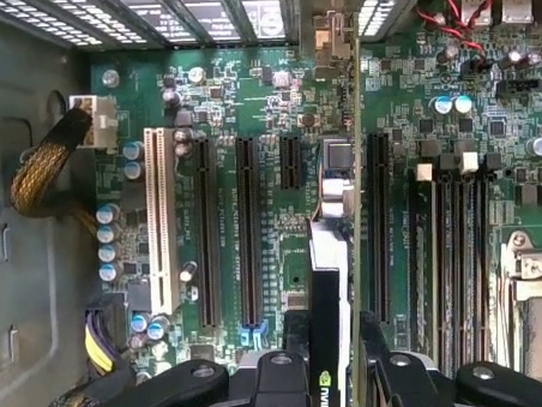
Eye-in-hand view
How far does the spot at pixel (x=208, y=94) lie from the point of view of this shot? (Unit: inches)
8.7
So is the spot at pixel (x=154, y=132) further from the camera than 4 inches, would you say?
yes
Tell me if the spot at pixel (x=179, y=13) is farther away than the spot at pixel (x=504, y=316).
no
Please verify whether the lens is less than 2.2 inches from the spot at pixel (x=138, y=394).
no
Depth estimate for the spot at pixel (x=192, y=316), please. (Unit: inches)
9.2
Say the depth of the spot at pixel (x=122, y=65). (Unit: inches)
8.8
